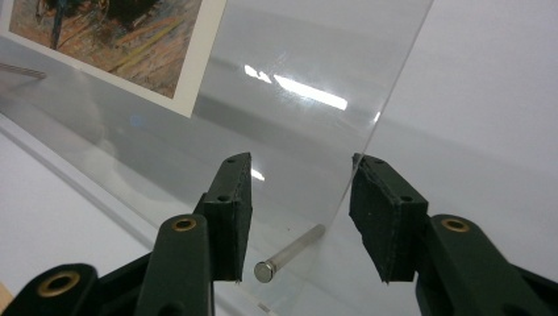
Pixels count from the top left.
Find a pin and give the pixel. -> (294, 250)
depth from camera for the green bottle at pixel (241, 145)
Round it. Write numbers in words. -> not in this picture
